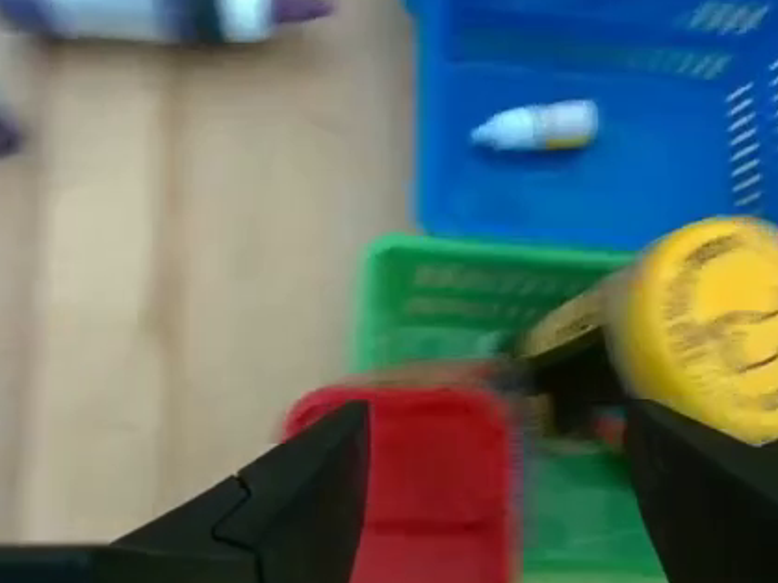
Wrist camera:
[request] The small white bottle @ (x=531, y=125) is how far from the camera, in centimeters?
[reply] The distance between the lens and the small white bottle @ (x=531, y=125) is 24 centimeters.
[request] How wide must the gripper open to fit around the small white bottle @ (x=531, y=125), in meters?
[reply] Measured across, the small white bottle @ (x=531, y=125) comes to 0.02 meters.
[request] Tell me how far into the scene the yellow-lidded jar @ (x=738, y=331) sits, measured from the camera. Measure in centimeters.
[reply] In this image, the depth of the yellow-lidded jar @ (x=738, y=331) is roughly 12 centimeters.
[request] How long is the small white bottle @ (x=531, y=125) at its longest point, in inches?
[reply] Lengthwise, the small white bottle @ (x=531, y=125) comes in at around 2 inches.
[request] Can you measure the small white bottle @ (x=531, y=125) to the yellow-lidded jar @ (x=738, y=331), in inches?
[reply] Taking depth into account, the small white bottle @ (x=531, y=125) and the yellow-lidded jar @ (x=738, y=331) are 6 inches apart.
